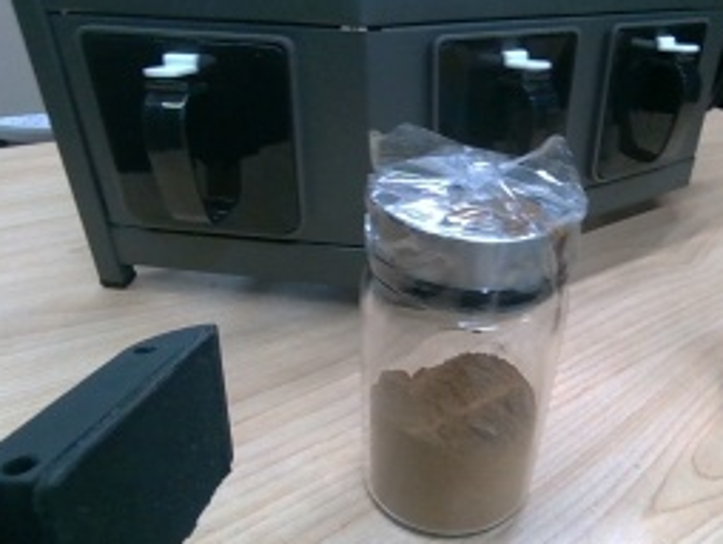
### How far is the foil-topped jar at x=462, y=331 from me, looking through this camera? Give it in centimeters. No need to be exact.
Around 16 cm.

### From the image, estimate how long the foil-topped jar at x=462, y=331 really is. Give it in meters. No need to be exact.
My estimate is 0.12 m.

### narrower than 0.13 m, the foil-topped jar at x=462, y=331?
Yes

